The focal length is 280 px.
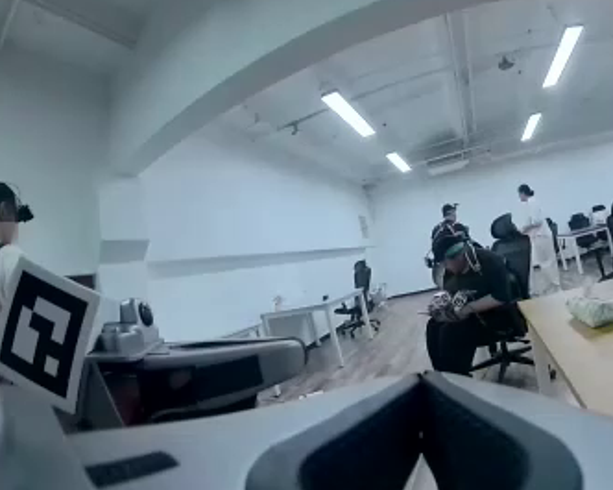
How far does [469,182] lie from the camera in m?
4.979

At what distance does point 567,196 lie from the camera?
3.832 metres

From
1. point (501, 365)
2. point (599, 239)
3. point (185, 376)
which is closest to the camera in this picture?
point (185, 376)

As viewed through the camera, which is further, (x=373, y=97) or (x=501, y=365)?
(x=373, y=97)

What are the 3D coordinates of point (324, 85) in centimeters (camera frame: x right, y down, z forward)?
(10.8, -203.9, 343.1)

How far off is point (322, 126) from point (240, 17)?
10.118ft

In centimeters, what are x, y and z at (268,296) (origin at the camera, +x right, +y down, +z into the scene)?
(-51.5, 67.9, 390.3)

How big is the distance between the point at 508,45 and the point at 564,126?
9.226 ft

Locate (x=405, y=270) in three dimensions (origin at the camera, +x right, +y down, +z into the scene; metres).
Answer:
(2.058, 0.571, 5.718)

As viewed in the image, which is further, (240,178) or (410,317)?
(410,317)

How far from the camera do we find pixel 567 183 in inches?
150.43

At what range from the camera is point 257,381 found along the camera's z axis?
0.592 ft

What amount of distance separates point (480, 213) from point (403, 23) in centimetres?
487.1

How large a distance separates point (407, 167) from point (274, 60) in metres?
4.454

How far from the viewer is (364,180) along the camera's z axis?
6.115 meters

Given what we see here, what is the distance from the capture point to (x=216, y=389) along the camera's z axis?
0.171m

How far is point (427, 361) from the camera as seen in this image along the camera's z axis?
97.61 inches

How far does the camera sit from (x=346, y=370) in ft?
9.707

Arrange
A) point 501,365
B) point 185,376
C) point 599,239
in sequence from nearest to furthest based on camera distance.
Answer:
point 185,376 → point 501,365 → point 599,239

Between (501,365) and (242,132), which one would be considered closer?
(501,365)

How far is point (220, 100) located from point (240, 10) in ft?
1.816

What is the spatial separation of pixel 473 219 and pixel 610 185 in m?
3.121

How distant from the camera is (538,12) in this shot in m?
1.919
